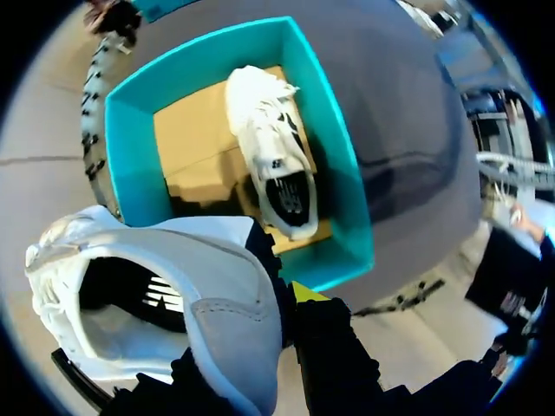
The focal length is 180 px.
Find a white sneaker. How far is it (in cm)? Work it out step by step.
Pixel: (278, 165)
Opposite edges: (252, 180), (307, 162)
Size in pixels = sqrt((307 - 252)^2 + (180 - 162)^2) = 58 px
Actual size ≈ 7.2 cm
Distance = focal length * actual size / size in pixels = 180 * 7.2 / 58 = 22.3 cm
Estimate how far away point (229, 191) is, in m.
0.316
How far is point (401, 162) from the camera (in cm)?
32.5
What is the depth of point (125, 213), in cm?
18.8
